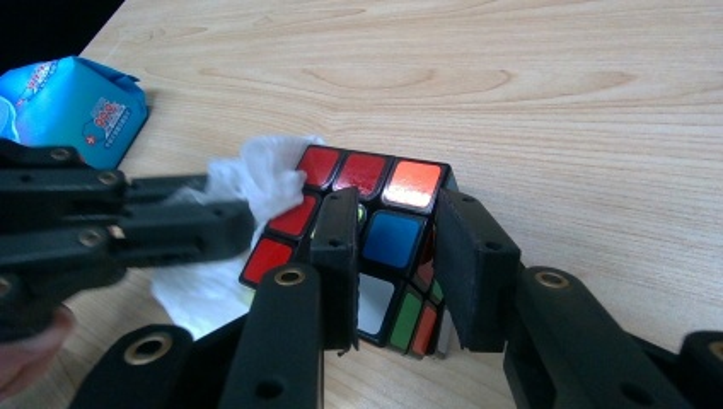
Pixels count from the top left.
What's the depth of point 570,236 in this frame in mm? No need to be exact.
141 mm.
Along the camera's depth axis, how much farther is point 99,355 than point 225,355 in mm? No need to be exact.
144 mm.
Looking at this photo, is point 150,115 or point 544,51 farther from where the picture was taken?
Point 150,115.
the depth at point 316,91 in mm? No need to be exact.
243 mm.
